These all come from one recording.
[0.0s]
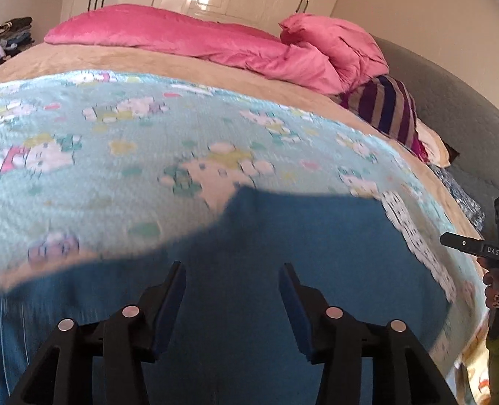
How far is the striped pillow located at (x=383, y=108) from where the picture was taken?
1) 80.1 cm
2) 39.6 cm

1

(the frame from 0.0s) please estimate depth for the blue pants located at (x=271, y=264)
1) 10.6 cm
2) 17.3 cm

2

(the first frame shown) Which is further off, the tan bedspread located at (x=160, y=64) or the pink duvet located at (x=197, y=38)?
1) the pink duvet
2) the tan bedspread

1

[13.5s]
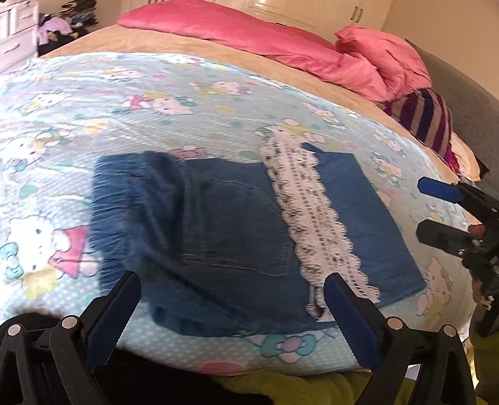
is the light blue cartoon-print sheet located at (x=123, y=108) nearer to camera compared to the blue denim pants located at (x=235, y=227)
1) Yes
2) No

2

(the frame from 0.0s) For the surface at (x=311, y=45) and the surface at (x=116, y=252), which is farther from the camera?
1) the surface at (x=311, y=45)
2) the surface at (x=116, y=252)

1

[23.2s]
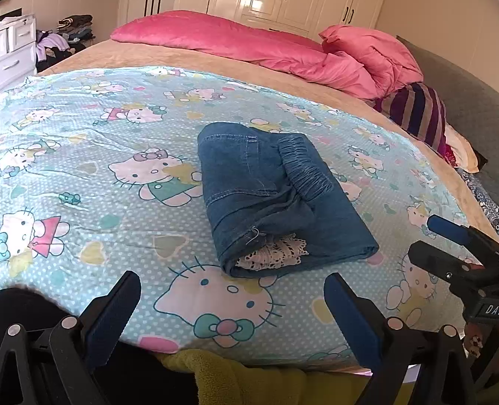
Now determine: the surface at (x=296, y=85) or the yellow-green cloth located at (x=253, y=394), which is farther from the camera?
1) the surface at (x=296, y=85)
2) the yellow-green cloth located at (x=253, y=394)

1

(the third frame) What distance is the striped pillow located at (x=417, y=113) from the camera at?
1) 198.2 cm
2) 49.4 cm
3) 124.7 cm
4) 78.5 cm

4

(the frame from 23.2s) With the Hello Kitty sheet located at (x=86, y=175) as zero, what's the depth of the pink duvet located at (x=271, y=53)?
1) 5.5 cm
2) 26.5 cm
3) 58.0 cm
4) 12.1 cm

3

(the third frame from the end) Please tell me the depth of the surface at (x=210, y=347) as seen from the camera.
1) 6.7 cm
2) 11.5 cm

2

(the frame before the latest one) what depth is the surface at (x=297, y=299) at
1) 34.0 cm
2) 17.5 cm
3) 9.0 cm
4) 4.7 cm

2

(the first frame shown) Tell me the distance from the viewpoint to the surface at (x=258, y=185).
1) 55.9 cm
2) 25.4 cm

2

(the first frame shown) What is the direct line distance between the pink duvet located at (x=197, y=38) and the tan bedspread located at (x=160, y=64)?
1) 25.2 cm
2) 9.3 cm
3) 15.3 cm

1

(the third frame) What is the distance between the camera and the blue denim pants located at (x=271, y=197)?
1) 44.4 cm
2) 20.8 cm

2

